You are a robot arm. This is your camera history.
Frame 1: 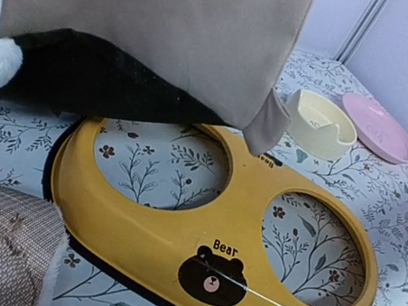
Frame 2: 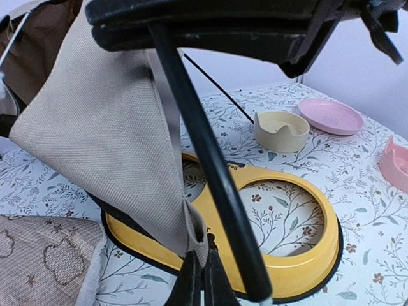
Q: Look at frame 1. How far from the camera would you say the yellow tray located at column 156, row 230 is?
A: 22.0 cm
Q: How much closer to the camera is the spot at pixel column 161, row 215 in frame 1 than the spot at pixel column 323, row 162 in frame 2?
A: 16.6 cm
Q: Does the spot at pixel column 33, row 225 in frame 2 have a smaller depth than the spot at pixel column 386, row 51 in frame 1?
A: Yes
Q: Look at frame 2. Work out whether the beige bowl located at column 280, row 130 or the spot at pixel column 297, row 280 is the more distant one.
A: The beige bowl located at column 280, row 130
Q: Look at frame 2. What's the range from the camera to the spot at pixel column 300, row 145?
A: 42.2 cm
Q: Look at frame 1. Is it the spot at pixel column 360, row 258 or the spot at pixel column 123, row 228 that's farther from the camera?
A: The spot at pixel column 360, row 258
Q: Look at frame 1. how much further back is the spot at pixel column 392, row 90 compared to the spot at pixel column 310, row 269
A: 44.7 cm
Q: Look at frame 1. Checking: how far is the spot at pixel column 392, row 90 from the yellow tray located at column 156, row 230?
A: 80.0 cm
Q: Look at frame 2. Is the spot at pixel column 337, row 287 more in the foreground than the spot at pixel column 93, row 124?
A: No
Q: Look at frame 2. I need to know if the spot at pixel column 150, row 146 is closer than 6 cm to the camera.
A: No
